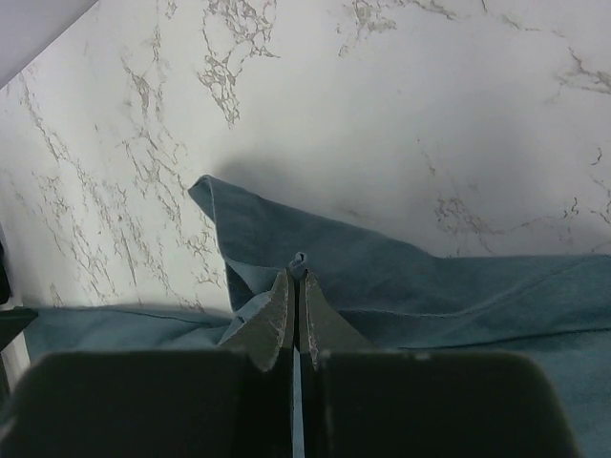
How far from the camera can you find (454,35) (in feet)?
0.581

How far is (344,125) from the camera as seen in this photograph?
21.2 centimetres

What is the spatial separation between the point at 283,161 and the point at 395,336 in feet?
0.404

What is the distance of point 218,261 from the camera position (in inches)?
10.92

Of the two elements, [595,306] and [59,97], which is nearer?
[595,306]

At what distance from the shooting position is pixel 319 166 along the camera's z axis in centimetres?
22.3

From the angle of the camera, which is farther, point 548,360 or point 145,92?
point 145,92

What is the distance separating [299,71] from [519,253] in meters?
0.156

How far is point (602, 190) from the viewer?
15.8cm

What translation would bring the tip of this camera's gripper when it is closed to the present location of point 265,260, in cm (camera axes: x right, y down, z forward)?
(-2.0, -0.2, 7.3)

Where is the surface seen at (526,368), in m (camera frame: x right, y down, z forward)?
(0.020, 0.013, 0.033)

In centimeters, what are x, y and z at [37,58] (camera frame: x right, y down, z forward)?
(-25.7, -16.6, 35.8)

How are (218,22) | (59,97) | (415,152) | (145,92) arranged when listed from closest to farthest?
(415,152), (218,22), (145,92), (59,97)

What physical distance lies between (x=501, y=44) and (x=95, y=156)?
32.4 centimetres

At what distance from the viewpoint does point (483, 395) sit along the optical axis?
0.032m

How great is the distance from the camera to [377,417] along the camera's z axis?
0.031 meters

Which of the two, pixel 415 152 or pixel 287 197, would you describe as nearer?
pixel 415 152

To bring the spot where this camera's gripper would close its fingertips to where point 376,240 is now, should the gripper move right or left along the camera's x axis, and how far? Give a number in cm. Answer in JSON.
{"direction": "right", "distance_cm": 4.2}

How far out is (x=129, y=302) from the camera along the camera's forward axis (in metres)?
0.342

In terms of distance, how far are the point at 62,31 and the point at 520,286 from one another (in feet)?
1.342

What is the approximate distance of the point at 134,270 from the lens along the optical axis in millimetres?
331

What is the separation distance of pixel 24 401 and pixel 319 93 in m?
0.210

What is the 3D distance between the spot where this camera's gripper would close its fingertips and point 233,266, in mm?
82

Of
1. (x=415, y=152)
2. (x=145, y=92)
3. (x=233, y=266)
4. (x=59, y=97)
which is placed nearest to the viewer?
(x=415, y=152)

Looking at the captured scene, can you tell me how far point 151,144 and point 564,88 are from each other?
27.0cm

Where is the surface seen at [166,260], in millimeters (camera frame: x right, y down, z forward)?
(-113, 25, 306)

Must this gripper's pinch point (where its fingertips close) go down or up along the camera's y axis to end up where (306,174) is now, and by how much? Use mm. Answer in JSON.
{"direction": "up", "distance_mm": 55}
